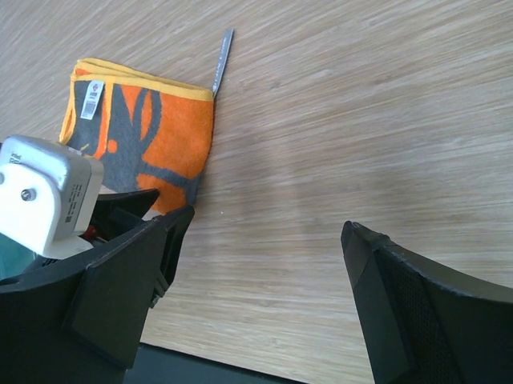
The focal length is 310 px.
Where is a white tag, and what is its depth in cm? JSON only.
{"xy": [94, 88], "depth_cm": 37.3}
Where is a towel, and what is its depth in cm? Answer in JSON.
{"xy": [145, 124], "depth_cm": 32.7}
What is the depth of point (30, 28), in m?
0.499
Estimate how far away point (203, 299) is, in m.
0.315
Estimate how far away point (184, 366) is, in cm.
33.6
